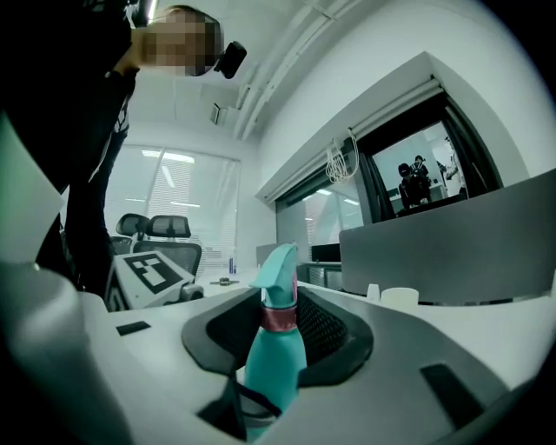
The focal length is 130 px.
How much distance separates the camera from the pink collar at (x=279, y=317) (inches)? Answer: Roughly 3.6 inches.
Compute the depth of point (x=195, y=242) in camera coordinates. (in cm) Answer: Roughly 149.0 centimetres from the viewpoint.
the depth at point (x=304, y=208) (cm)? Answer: Estimated at 177.4 centimetres.
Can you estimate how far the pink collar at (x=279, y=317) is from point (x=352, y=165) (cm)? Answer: Straight line: 103.1 centimetres.
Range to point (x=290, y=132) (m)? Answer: It's about 1.161 metres away.
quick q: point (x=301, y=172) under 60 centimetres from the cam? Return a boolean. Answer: false
